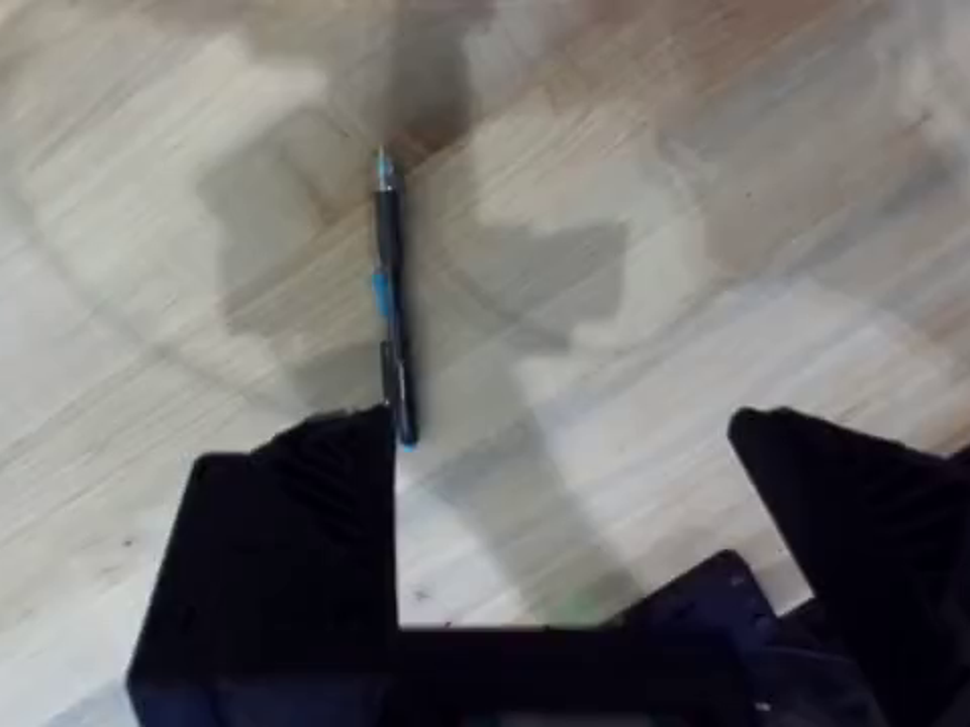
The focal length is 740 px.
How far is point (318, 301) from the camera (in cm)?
35.0
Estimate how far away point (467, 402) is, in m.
0.378
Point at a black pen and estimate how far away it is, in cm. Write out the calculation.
Position in the image: (389, 279)
Endpoints: (381, 150), (402, 444)
Span in the image = sqrt((402 - 381)^2 + (444 - 150)^2) = 295 px
True span: about 14.3 cm
Depth = focal length * true span / span in the image = 740 * 14.3 / 295 = 35.9 cm
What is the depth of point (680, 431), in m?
0.401
